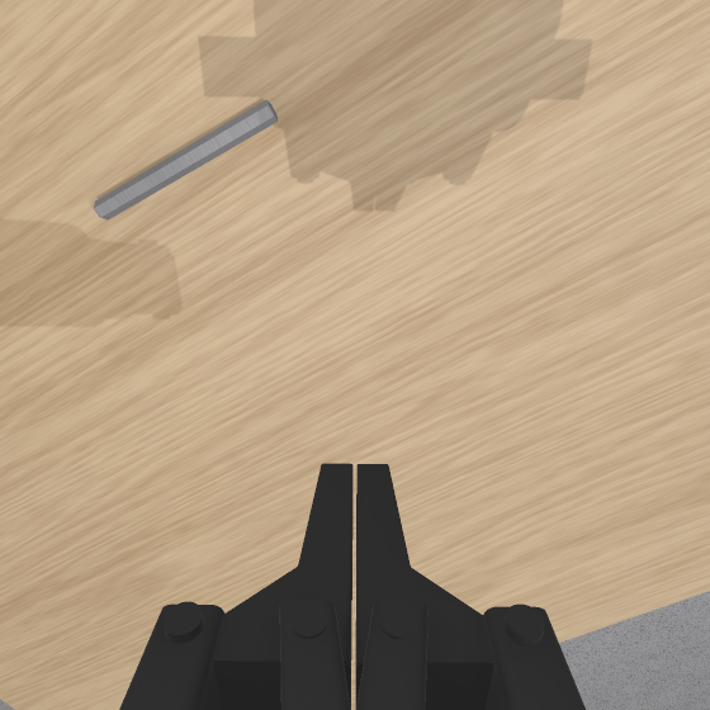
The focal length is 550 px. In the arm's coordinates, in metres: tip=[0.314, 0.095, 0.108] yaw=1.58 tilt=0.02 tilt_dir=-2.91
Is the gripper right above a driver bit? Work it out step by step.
Driver bit: at (187, 160)
Going straight down, the gripper lands at: (357, 296)
Gap right in the image ≈ -0.053 m
Gap up in the image ≈ 0.046 m
Image right, in the arm's axes = (cos(yaw), sin(yaw)) = (cos(1.58), sin(1.58)) = (-0.009, 1.000)
Image up, in the arm's axes = (-sin(yaw), cos(yaw)) = (-1.000, -0.009)
Move = gap right × image right + gap up × image up = -0.053 × (-0.009, 1.000) + 0.046 × (-1.000, -0.009) = (-0.046, -0.053) m
Target = tip + move = (0.314, 0.095) + (-0.046, -0.053) = (0.268, 0.042) m
Length of the move = √((-0.046)² + (-0.053)²) = 0.070 m
Lined up (within 0.02 m)? 0.070 ≥ 0.02, so no
